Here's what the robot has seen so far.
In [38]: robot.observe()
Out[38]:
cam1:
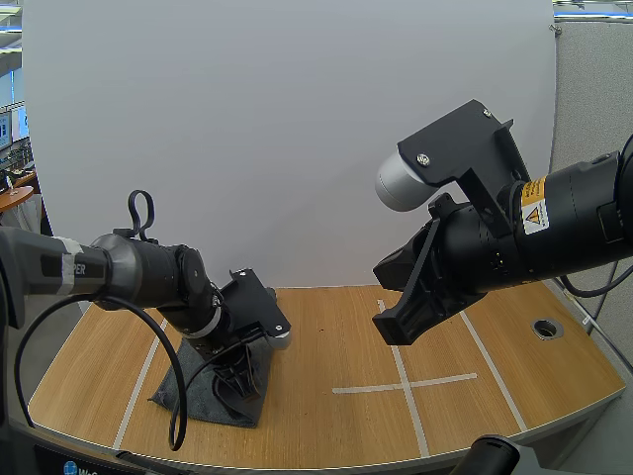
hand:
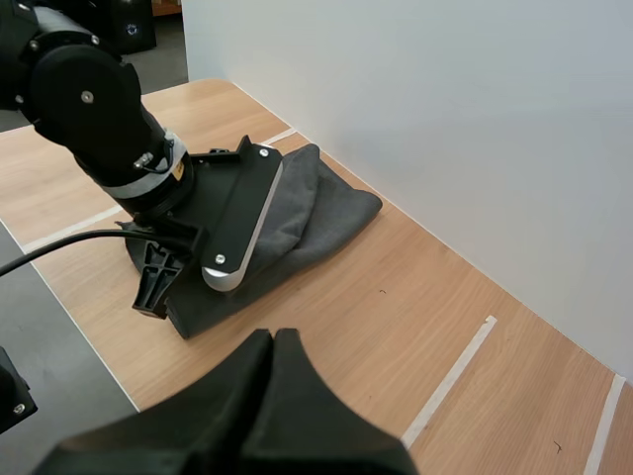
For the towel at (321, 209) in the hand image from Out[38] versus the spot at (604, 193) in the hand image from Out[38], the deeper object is the towel at (321, 209) in the hand image from Out[38].
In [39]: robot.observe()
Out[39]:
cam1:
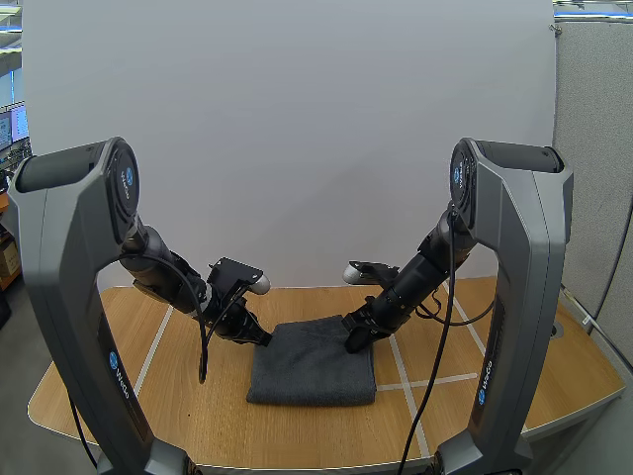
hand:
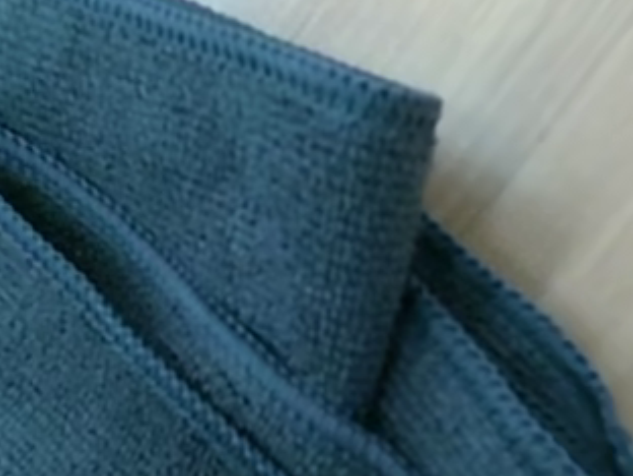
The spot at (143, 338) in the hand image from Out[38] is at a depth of 40.1 centimeters.
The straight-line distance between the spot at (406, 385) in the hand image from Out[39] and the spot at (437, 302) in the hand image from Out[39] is 1.3 centimeters.
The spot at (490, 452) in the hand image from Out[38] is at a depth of 40.1 centimeters.
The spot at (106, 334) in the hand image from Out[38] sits 39.5 centimeters from the camera.
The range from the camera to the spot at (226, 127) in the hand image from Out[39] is 11.9 centimeters.
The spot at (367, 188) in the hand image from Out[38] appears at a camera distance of 63.1 centimeters.
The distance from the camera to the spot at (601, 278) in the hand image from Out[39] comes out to 11.5 centimeters.
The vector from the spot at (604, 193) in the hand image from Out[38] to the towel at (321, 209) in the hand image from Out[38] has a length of 34.6 centimeters.
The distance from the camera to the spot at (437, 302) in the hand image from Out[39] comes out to 11.5 centimeters.
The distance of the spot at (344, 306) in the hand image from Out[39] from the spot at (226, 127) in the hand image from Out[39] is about 3.3 centimeters.
